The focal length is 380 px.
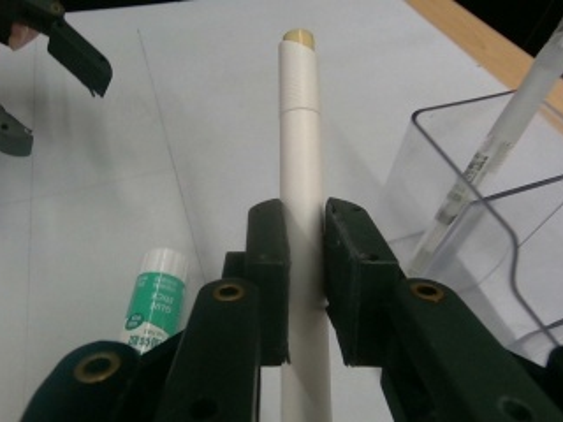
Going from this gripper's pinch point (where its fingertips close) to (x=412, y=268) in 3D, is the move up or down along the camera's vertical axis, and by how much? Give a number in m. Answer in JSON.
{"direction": "down", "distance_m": 0.020}

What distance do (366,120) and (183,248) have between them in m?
0.177

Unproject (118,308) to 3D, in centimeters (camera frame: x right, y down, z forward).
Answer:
(-8.6, 5.1, 19.8)

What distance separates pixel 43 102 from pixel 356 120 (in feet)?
0.814

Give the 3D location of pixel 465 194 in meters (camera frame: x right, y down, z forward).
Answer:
(0.061, -0.006, 0.129)

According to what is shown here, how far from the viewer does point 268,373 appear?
7.20 inches

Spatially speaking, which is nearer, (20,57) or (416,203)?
(416,203)

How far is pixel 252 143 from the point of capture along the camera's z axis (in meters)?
0.282

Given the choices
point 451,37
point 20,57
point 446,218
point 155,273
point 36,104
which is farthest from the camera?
point 451,37

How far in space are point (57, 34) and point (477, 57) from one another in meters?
0.401

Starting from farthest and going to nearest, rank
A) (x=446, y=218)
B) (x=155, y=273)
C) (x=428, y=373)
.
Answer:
(x=155, y=273) > (x=446, y=218) > (x=428, y=373)

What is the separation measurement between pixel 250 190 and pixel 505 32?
1204 millimetres

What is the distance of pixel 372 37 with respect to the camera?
0.387 meters

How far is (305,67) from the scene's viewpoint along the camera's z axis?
0.317 feet

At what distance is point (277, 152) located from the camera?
278mm

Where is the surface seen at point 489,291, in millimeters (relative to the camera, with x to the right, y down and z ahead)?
(70, 27, 129)

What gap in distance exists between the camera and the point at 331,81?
1.102 ft

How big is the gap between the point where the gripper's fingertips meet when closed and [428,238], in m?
0.069

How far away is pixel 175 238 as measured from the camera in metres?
0.227

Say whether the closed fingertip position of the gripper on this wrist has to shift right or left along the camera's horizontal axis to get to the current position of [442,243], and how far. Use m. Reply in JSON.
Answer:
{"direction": "right", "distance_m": 0.056}

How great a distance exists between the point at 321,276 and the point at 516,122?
12.3 cm

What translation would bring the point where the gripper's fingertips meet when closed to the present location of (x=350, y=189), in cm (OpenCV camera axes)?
(4.1, -2.1, 14.7)

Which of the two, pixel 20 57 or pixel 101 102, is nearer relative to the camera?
pixel 101 102

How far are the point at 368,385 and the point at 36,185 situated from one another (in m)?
0.234

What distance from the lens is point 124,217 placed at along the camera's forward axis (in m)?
0.234

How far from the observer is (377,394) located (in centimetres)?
18.0

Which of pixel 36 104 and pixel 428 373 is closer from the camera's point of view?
pixel 428 373
